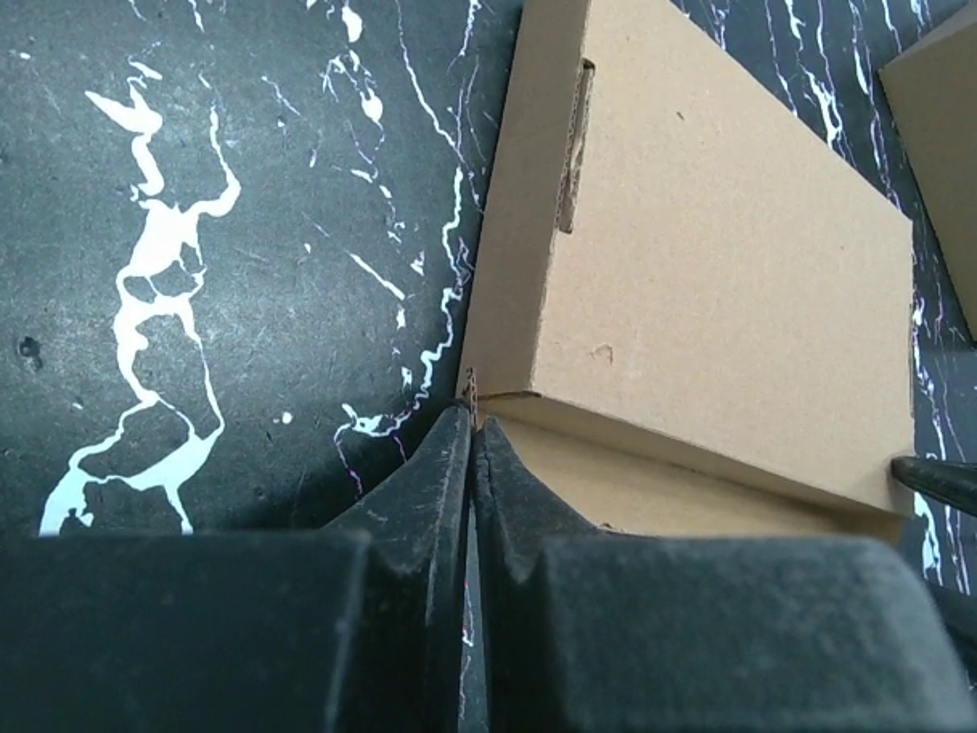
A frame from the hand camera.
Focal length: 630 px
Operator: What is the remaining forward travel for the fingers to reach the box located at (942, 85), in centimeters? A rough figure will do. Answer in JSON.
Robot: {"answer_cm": 25}
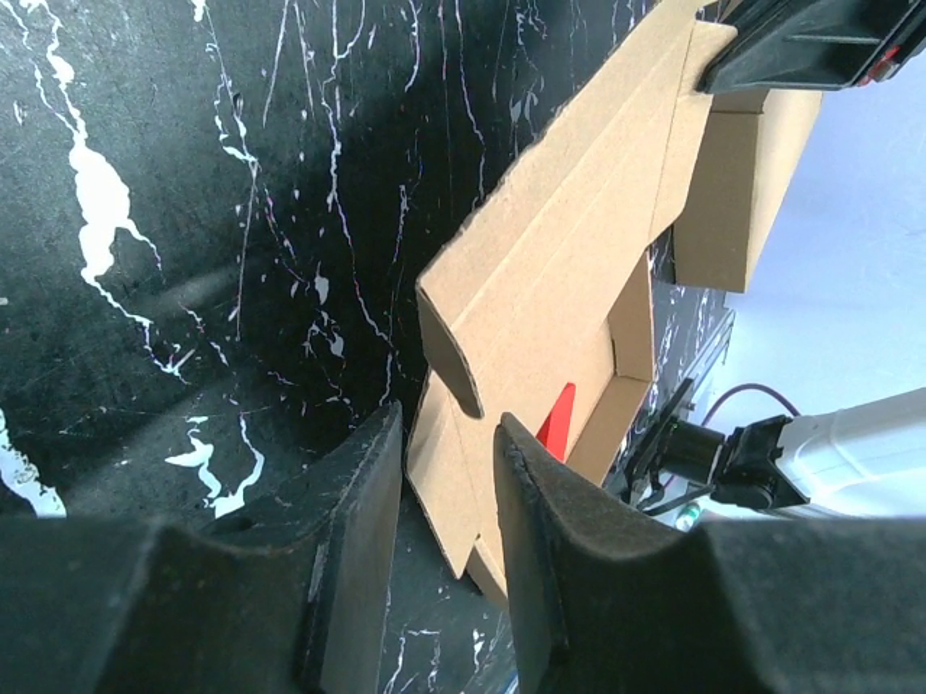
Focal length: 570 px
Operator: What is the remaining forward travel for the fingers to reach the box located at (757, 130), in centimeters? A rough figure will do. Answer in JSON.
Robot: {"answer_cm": 27}
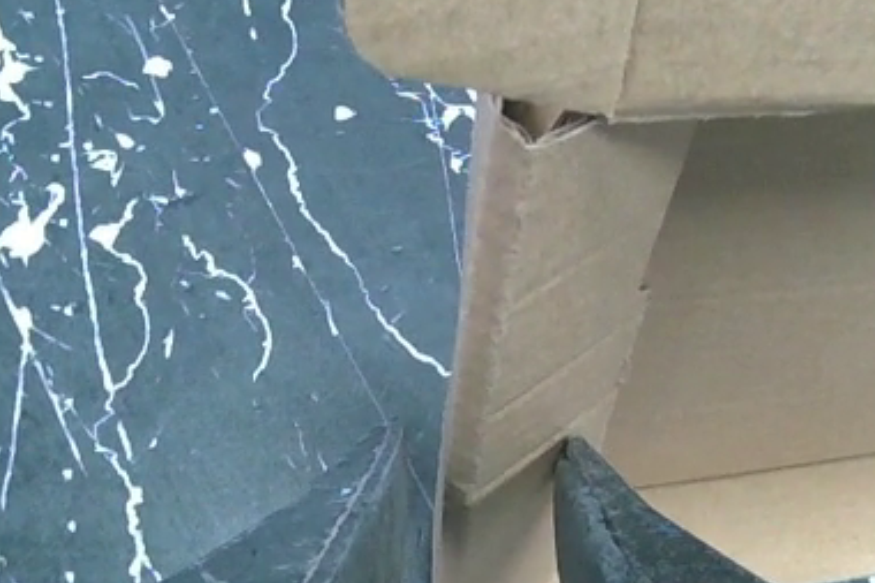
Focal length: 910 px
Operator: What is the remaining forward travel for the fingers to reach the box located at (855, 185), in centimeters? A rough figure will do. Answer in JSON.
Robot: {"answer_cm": 2}
